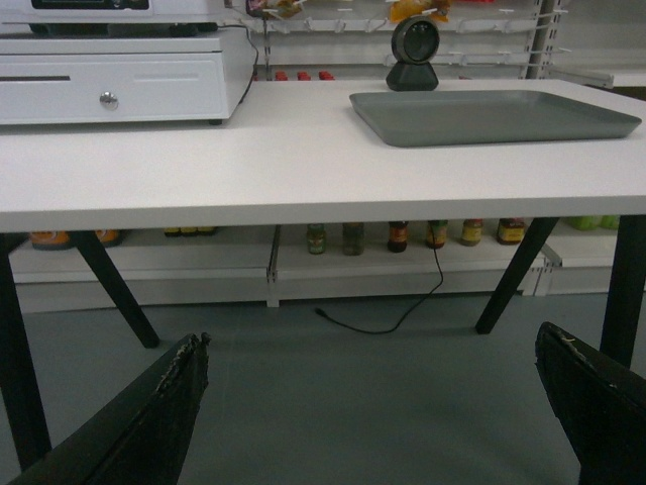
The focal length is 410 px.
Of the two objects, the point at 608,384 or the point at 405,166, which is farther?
the point at 405,166

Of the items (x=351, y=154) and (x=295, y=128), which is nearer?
(x=351, y=154)

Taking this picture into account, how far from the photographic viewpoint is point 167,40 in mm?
527

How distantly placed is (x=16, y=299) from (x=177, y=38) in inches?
17.68

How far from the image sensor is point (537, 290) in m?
1.54

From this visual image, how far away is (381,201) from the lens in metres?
0.37

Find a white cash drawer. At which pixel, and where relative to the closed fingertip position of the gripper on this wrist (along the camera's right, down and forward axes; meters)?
(112,85), offset (-0.305, -0.244, 0.443)

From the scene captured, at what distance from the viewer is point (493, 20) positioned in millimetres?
1432

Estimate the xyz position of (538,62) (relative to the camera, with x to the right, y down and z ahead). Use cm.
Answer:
(78.3, -71.7, 153.8)

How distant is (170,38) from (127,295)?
814 mm

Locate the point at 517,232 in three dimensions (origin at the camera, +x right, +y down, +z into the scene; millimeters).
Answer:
(675, -63, 1483)

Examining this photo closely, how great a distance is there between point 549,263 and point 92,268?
4.802 feet

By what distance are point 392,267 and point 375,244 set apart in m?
0.15

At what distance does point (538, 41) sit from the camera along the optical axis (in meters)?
1.51

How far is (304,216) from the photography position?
0.37 meters

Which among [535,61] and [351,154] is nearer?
[351,154]

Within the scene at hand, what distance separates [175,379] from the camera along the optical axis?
82 millimetres

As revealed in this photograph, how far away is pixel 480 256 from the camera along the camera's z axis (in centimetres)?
146.1
